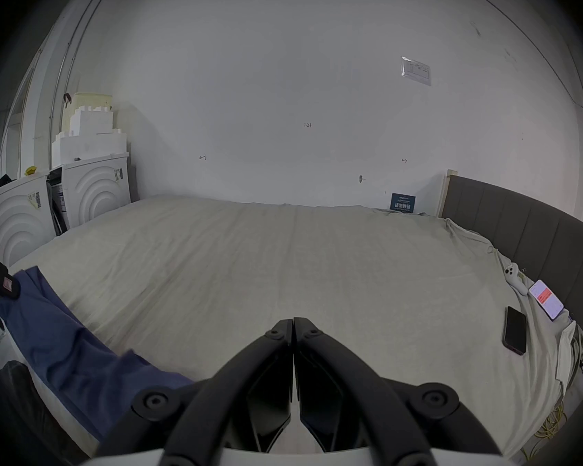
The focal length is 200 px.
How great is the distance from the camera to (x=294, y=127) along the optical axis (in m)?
1.01

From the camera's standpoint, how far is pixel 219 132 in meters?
1.04

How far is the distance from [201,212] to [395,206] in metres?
1.12

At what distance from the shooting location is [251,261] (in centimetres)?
48.9

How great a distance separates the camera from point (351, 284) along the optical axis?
42.3 cm

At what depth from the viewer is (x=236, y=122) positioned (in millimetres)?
1014

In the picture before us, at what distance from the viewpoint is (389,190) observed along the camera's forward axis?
110.2 cm

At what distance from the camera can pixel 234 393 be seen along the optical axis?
0.142ft

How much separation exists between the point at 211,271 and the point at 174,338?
0.20 meters

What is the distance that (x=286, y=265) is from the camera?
1.580 feet

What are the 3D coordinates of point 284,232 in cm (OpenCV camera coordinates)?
(-2.4, -0.3, 68.4)

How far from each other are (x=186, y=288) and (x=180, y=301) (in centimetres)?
4.2

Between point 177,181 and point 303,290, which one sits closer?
point 303,290

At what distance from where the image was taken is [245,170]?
111.9cm

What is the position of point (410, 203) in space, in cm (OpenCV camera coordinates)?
(77.5, -19.7, 111.8)

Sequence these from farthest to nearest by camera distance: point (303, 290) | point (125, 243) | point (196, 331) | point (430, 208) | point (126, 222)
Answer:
point (430, 208) → point (126, 222) → point (125, 243) → point (303, 290) → point (196, 331)

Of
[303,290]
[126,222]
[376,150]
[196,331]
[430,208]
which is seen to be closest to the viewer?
[196,331]

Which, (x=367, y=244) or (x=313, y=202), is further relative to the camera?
(x=313, y=202)

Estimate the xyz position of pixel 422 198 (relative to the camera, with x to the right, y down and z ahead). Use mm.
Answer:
(860, -230, 1099)

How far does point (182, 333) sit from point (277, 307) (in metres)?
0.18

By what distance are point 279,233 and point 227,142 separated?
0.76 m

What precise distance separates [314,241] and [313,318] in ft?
1.07

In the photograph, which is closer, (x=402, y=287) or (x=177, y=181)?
(x=402, y=287)
